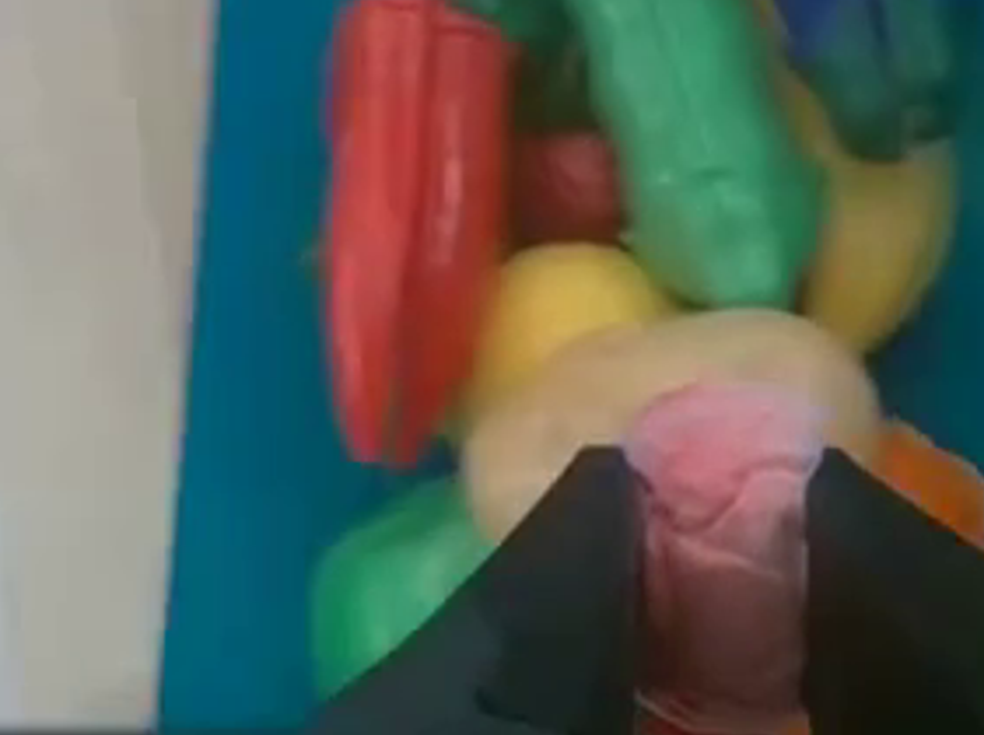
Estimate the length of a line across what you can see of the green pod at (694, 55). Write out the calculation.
Actual size ~ 3.0 cm
Endpoints: (591, 85), (769, 34)
Size in the image = sqrt((769 - 591)**2 + (85 - 34)**2) = 185 px
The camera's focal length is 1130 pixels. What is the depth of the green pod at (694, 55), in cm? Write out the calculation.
Distance = focal length * actual size / size in the image = 1130 * 3.0 / 185 = 18.3 cm
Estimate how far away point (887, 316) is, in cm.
19.2
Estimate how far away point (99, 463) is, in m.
0.245
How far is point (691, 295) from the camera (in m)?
0.178
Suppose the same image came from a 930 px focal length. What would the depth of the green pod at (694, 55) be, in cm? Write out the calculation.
Distance = focal length * actual size / size in the image = 930 * 3.0 / 185 = 15.1 cm
